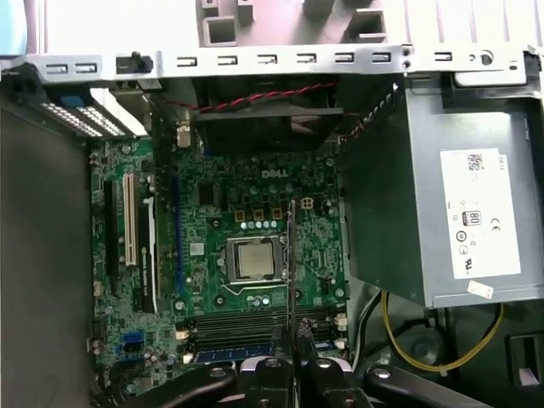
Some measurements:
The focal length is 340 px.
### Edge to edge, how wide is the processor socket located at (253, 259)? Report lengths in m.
0.055

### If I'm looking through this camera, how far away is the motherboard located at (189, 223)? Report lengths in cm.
33.3

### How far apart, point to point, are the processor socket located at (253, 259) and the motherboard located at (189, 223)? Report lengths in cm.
7.2

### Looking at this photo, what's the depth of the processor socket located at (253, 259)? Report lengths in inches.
12.9

